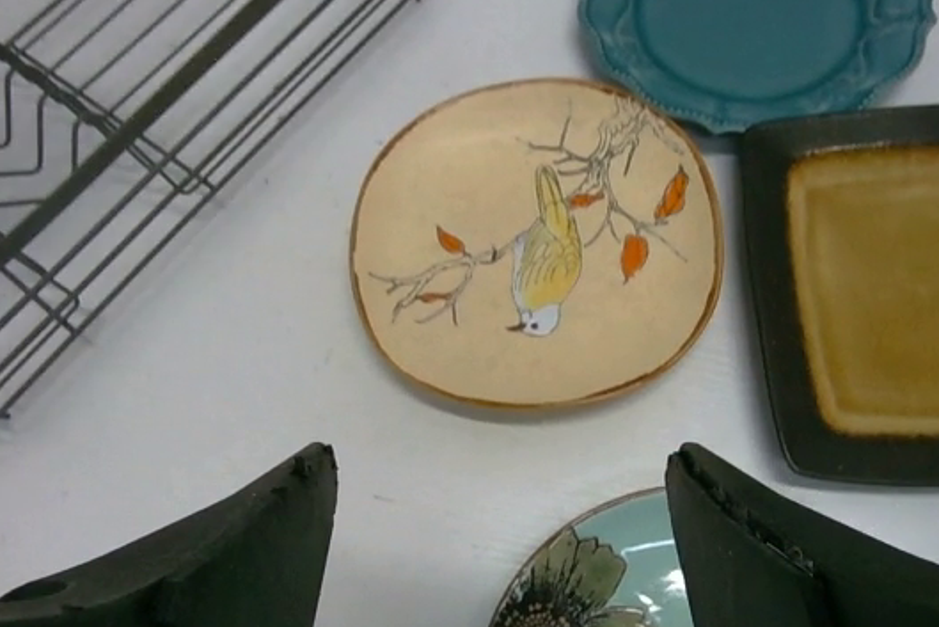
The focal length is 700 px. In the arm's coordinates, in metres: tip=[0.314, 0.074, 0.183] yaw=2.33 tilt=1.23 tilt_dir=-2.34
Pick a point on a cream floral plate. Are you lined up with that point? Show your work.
Cream floral plate: at (538, 228)
Where the gripper would land, going straight down: (549, 550)
Offset right in the picture ~ -0.002 m
Offset up in the picture ~ 0.175 m
Picture right, in the arm's axes = (cos(yaw), sin(yaw)) = (cos(2.33), sin(2.33)) = (-0.688, 0.725)
Picture up, in the arm's axes = (-sin(yaw), cos(yaw)) = (-0.725, -0.688)
Move = offset right * picture right + offset up * picture up = -0.002 * (-0.688, 0.725) + 0.175 * (-0.725, -0.688) = (-0.125, -0.122) m
New position = tip + move = (0.314, 0.074) + (-0.125, -0.122) = (0.189, -0.048) m
Distance to move = sqrt((-0.125)**2 + (-0.122)**2) = 0.175 m
Lined up (within 0.02 m)? 0.175 >= 0.02, so no
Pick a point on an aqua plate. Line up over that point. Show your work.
Aqua plate: at (739, 23)
Where the gripper would land, going straight down: (549, 550)
Offset right in the picture ~ 0.125 m
Offset up in the picture ~ 0.310 m
Picture right, in the arm's axes = (cos(yaw), sin(yaw)) = (cos(2.33), sin(2.33)) = (-0.688, 0.725)
Picture up, in the arm's axes = (-sin(yaw), cos(yaw)) = (-0.725, -0.688)
Move = offset right * picture right + offset up * picture up = 0.125 * (-0.688, 0.725) + 0.310 * (-0.725, -0.688) = (-0.311, -0.123) m
New position = tip + move = (0.314, 0.074) + (-0.311, -0.123) = (0.003, -0.049) m
Distance to move = sqrt((-0.311)**2 + (-0.123)**2) = 0.334 m
Lined up before moving (within 0.02 m)? 0.334 >= 0.02, so no
